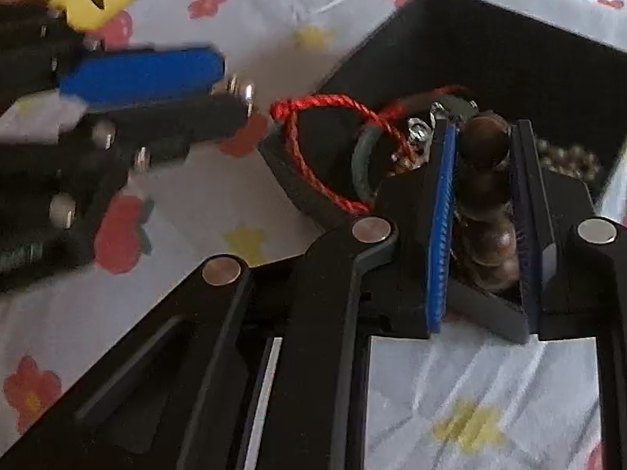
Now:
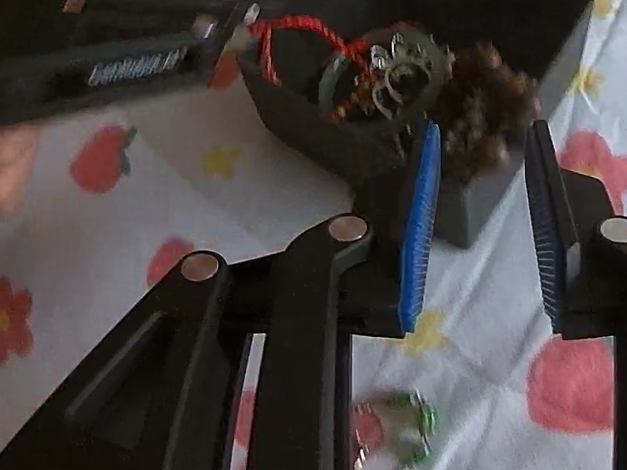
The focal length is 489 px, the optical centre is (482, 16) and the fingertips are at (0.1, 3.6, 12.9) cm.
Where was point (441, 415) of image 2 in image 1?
out of view
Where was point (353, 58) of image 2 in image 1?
[388, 129]
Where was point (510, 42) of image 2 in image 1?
[561, 105]
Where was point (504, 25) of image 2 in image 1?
[555, 87]
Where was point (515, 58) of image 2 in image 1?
[565, 122]
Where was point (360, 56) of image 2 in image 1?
[396, 127]
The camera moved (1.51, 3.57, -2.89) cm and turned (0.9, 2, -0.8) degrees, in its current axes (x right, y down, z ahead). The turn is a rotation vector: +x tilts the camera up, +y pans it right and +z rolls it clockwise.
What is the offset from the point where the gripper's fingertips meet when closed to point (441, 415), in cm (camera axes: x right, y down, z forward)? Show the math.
Match in image 1: out of view, so can't triangulate
Estimated depth ≈ 13.7 cm
Right of the camera ≈ -1.5 cm
Down from the camera ≈ 15.0 cm
Offset = (right, down, depth) - fingertips = (-1.5, 15.0, 13.7) - (0.1, 3.6, 12.9) = (-1.6, 11.4, 0.8) cm
Would closing now pinch that exact spot? no
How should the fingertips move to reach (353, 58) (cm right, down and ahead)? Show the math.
Match in image 1: (388, 129)
Lens distortion: small
Without the rotation = (388, 129) rotated by (-0.9, -2, 0.8) degrees = (368, 137)
Shift in y = 137 - 58 = 79 px
Pixels from centre = 137 - 16 = 121 px
Depth = (focal length * move down - pixels from centre * move ahead) / shift = (489 * 3.57 - 121 * (-2.89)) / 79 = (1745.73 - (-349.69)) / 79 = 2095.42 / 79 = 26.5 cm
Right of the camera ≈ -7.2 cm
Down from the camera ≈ 2.3 cm
Offset = (right, down, depth) - fingertips = (-7.2, 2.3, 26.5) - (0.1, 3.6, 12.9) = (-7.3, -1.3, 13.6) cm
Would closing now pinch that exact spot? no
